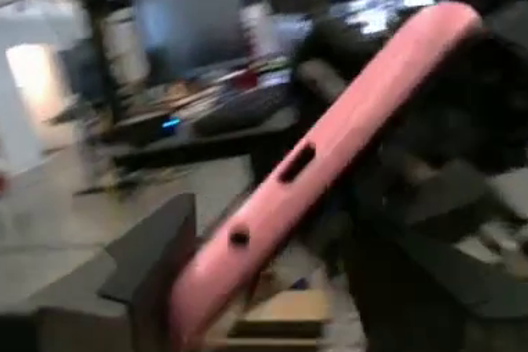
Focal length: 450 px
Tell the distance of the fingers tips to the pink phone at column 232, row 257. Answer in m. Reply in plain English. Right now, the pink phone at column 232, row 257 is 0.030 meters from the gripper tips.
